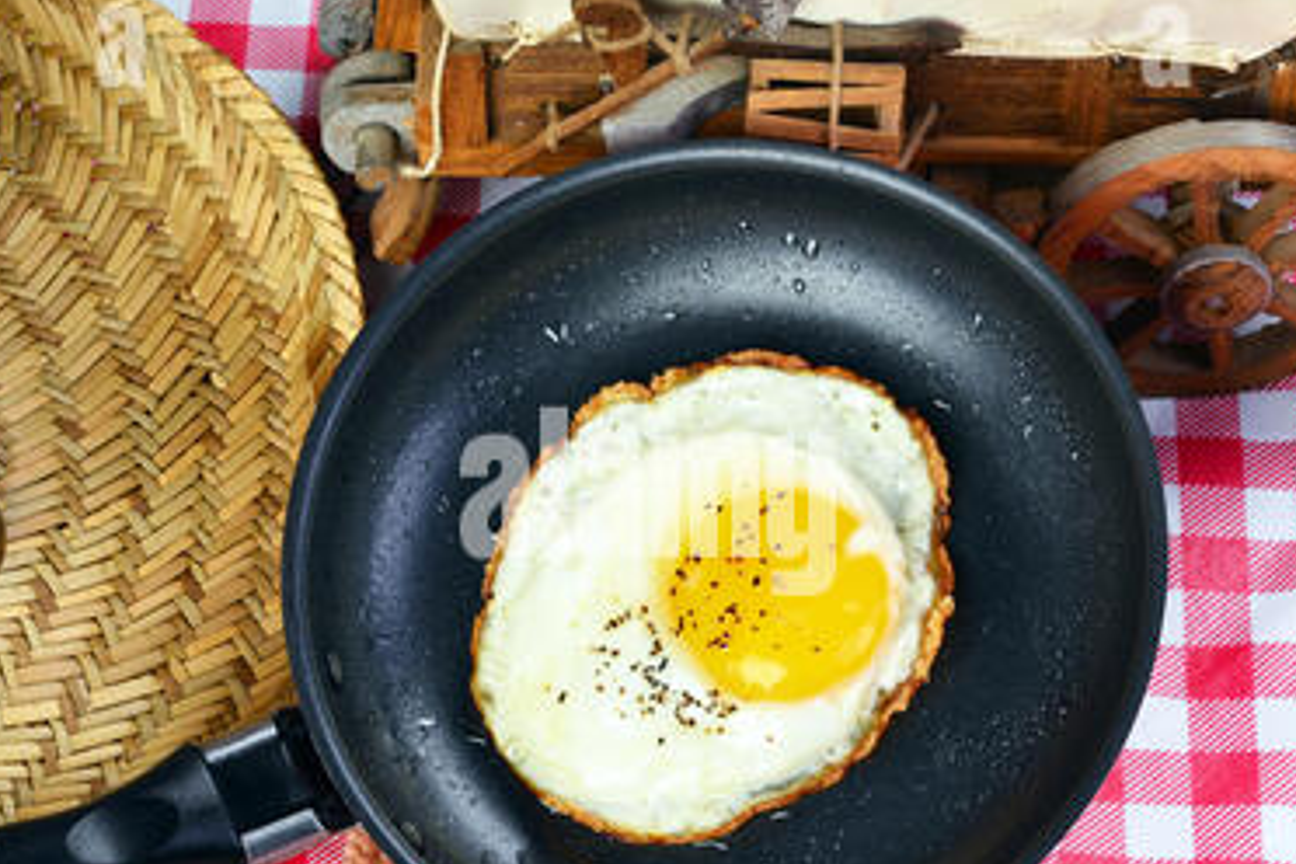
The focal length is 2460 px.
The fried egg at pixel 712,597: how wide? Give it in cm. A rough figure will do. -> 11cm
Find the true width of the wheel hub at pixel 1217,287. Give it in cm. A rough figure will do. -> 2cm
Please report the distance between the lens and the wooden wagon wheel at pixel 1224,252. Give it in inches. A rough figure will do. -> 20in
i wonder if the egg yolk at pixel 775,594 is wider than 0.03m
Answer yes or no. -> yes
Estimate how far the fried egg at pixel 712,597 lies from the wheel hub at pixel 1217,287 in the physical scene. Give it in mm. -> 122mm
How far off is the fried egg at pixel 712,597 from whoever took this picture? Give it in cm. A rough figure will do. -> 48cm
